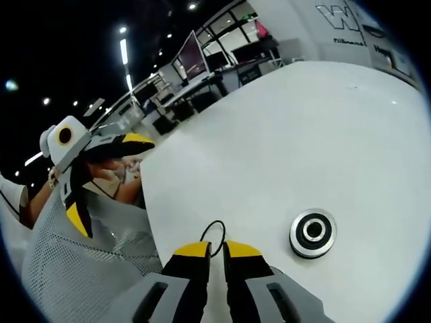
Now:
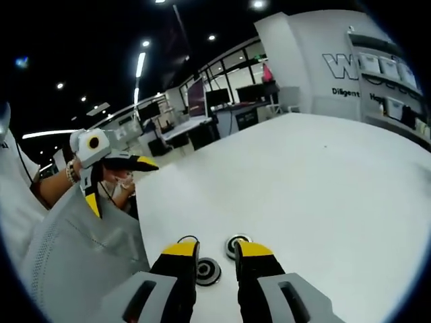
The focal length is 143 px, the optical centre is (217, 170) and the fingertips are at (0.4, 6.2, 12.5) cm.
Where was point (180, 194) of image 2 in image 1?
[192, 163]
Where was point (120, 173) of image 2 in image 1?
[107, 164]
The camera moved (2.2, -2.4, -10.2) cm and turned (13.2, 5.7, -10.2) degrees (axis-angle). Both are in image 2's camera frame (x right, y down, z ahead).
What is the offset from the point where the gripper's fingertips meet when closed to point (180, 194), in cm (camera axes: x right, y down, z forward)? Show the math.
Same point in image 1: (192, 163)
Lens distortion: small
Without the rotation = (192, 163) rotated by (-13.2, -5.7, 10.2) degrees = (175, 190)
Parallax in x = 175 - 180 = -5 px, too small to triangulate
Depth by eye ≈ 37.2 cm
Right of the camera ≈ -10.0 cm
Down from the camera ≈ 6.3 cm
From the fingertips = (right, down, depth) - fingertips = (-10.0, 6.3, 37.2) - (0.4, 6.2, 12.5) = (-10.4, 0.1, 24.7) cm
Between the fingers? no
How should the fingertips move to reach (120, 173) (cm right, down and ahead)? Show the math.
Same point in image 1: (107, 164)
Lens distortion: too large to triangulate
Depth by eye ≈ 26.4 cm
Right of the camera ≈ -21.4 cm
Down from the camera ≈ 0.6 cm
From the fingertips = (right, down, depth) - fingertips = (-21.4, 0.6, 26.4) - (0.4, 6.2, 12.5) = (-21.8, -5.6, 13.9) cm
Between the fingers? no
